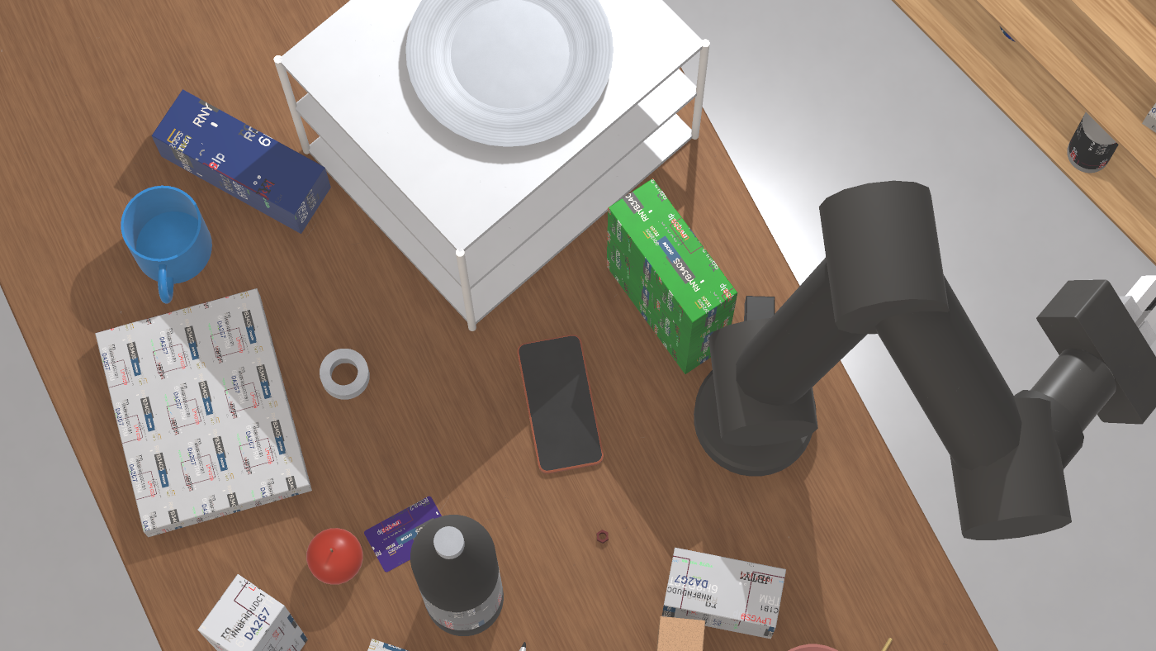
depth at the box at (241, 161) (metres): 2.76
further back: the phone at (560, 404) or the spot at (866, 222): phone at (560, 404)
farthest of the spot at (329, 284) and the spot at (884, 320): spot at (329, 284)
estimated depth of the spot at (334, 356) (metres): 2.75
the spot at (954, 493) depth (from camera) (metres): 3.40
